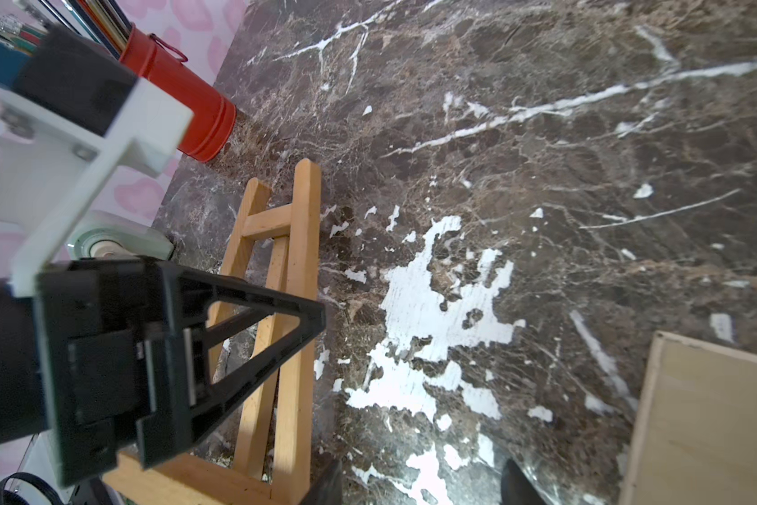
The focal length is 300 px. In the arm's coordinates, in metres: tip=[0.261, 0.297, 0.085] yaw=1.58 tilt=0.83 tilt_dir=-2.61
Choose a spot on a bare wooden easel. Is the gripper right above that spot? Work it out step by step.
Bare wooden easel: at (212, 500)
Going straight down, the gripper lands at: (500, 405)
Offset right in the image ~ -0.144 m
Offset up in the image ~ -0.050 m
Image right, in the arm's axes = (cos(yaw), sin(yaw)) = (cos(1.58), sin(1.58)) = (-0.009, 1.000)
Image up, in the arm's axes = (-sin(yaw), cos(yaw)) = (-1.000, -0.009)
Move = offset right * image right + offset up * image up = -0.144 * (-0.009, 1.000) + (-0.050) * (-1.000, -0.009) = (0.051, -0.144) m
New position = tip + move = (0.261, 0.297) + (0.051, -0.144) = (0.312, 0.153) m
Length of the move = sqrt(0.051**2 + (-0.144)**2) = 0.153 m
Lined up (within 0.02 m)? 0.153 >= 0.02, so no
